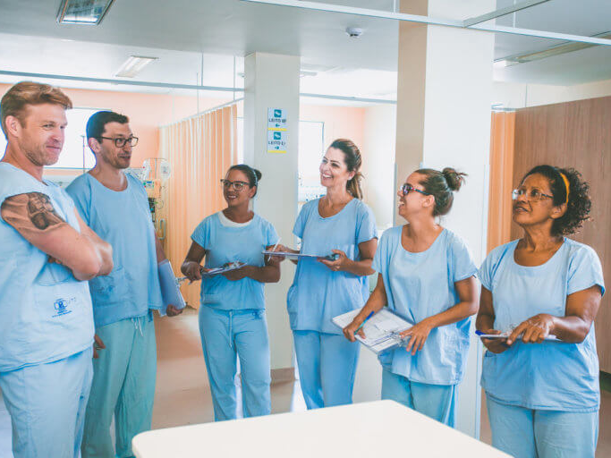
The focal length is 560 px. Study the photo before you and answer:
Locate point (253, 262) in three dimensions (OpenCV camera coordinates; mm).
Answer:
(-275, 177, 2941)

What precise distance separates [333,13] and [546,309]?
2223 mm

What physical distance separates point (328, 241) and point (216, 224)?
64 cm

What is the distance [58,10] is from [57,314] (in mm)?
2357

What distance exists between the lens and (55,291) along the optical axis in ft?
5.76

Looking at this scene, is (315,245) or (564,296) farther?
(315,245)

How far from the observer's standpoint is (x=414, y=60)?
2.83 m

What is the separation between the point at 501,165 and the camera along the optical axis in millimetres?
5424

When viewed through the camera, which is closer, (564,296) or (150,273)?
(564,296)

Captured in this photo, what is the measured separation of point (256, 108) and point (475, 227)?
205cm

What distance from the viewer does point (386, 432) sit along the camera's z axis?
1.23 metres

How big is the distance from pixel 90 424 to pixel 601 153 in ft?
13.7

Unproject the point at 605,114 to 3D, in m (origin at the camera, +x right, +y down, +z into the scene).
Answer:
(2.38, -0.91, 4.47)

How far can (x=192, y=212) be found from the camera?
620 cm

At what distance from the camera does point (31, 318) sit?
169 cm

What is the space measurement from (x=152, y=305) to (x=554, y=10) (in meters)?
2.90

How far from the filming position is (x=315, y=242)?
9.20 ft

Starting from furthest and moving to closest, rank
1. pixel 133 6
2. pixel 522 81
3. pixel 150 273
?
pixel 522 81 > pixel 133 6 > pixel 150 273

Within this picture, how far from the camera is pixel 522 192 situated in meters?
2.01

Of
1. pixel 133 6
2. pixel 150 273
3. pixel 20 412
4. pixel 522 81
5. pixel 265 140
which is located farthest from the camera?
pixel 522 81

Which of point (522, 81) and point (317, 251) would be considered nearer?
point (317, 251)

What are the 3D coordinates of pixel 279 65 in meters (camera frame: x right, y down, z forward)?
(-0.20, -1.28, 4.36)

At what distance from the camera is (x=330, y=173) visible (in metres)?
2.80
